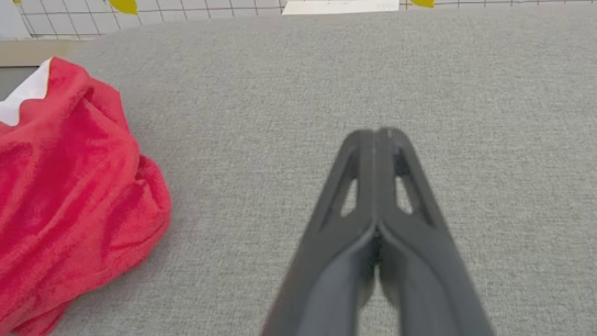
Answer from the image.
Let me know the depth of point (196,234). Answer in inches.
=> 12 inches.
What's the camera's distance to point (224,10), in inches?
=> 41 inches.
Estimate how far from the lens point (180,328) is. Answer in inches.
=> 10 inches.
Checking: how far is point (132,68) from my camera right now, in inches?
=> 18 inches.
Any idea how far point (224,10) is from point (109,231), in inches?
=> 34 inches.
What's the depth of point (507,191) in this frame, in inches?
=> 11 inches.
